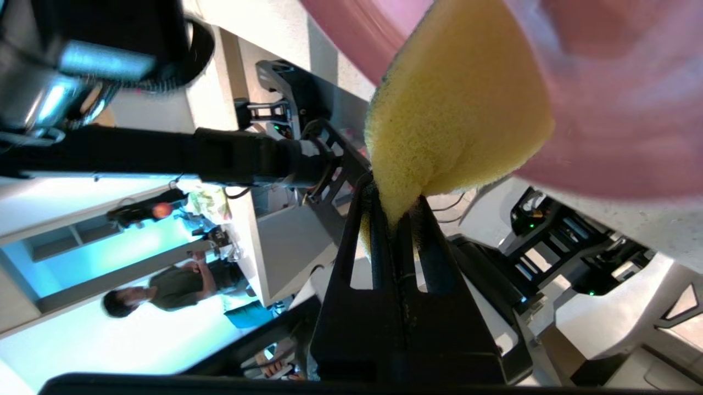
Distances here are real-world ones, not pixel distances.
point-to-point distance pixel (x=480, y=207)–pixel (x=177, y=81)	115 centimeters
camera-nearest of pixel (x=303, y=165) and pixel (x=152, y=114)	pixel (x=303, y=165)
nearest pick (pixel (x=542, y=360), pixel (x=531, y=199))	pixel (x=542, y=360)
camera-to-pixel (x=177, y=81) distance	17 centimeters
